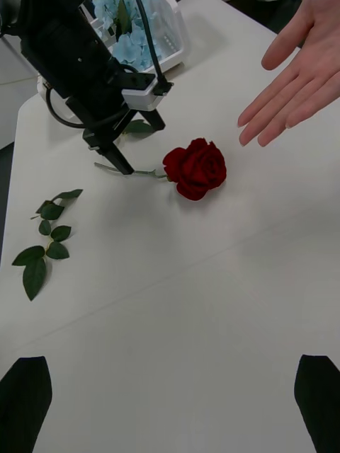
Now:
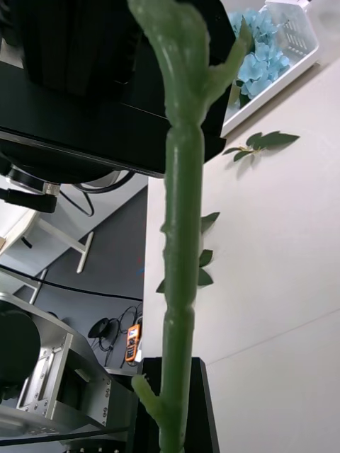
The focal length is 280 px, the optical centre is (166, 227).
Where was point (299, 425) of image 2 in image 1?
[119, 369]
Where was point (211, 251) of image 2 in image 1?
[69, 227]
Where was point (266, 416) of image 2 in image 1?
[98, 366]
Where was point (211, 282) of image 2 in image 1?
[67, 256]
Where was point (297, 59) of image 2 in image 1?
[168, 52]
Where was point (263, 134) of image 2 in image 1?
hidden
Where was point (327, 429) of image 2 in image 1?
[137, 368]
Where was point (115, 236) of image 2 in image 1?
out of view
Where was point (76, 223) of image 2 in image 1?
out of view
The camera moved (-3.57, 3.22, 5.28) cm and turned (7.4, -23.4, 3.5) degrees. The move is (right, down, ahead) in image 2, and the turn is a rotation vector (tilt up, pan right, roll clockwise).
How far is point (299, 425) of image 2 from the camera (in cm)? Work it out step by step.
Match in image 1: (119, 369)
Lens distortion: too large to triangulate
Depth: about 26.8 cm
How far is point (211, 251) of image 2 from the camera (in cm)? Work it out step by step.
Match in image 1: (69, 227)
Lens distortion: small
With the camera's turn undone = (69, 227) rotated by (-7.4, 23.4, -3.5) degrees = (188, 265)
Disparity in x = 188 - 211 = -23 px
Pixels from centre = 188 - 166 = 22 px
Depth = (focal length * move right - pixels from centre * move ahead) / disparity = (280 * (-3.57) - 22 * 5.28) / (-23) = (-999.6 - 116.16) / (-23) = -1115.76 / (-23) = 48.5 cm
